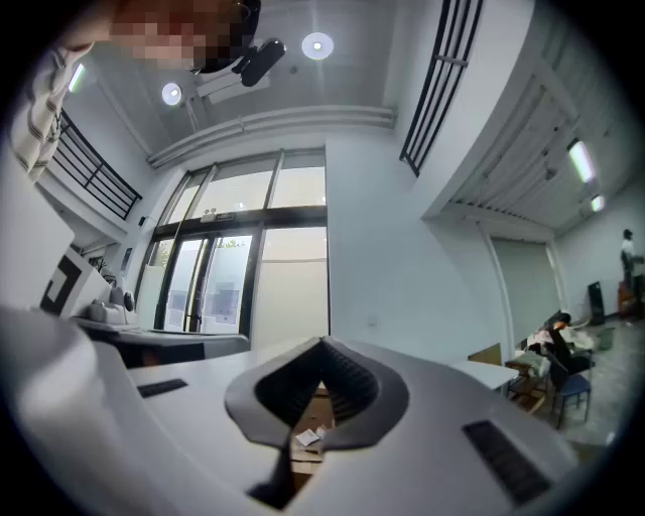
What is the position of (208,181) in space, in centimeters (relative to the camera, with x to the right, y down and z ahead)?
(-244.1, -161.9, 254.5)

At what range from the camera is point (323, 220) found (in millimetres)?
1984

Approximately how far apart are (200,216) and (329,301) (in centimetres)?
260.8

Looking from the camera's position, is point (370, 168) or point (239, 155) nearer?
point (370, 168)

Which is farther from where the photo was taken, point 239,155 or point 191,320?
point 239,155

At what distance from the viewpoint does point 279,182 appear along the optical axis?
2361 millimetres

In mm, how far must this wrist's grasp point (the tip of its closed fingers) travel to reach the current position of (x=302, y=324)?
1627

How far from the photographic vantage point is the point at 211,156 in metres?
2.575

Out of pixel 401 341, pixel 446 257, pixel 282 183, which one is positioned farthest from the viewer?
pixel 282 183

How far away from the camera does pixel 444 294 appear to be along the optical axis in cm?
131.8

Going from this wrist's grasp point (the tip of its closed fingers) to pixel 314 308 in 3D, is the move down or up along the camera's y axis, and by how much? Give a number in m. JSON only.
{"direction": "down", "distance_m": 0.501}

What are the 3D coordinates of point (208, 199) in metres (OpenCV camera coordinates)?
(-2.180, -1.123, 2.347)

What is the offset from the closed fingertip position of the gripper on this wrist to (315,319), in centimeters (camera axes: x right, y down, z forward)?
(-8.4, 61.3, 148.1)

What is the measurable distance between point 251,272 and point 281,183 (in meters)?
1.556

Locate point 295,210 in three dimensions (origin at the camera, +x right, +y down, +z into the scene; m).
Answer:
(-0.389, -0.666, 2.007)

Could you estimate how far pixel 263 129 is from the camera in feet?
7.849

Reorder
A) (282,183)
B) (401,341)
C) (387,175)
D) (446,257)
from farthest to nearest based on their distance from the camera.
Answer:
(282,183) → (387,175) → (446,257) → (401,341)

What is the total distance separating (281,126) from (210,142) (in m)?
1.645

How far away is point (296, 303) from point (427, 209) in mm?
1869

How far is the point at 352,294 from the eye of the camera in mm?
1362

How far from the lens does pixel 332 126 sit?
8.112 ft

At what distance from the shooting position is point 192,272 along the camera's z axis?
175.7 centimetres

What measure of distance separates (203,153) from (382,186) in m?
3.912

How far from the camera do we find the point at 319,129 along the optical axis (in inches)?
99.18

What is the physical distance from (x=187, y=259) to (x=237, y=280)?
1022 mm

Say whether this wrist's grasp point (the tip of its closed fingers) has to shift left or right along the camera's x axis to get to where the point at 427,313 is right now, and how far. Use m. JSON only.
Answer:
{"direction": "right", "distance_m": 1.005}

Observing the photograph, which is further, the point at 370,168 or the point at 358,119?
the point at 358,119
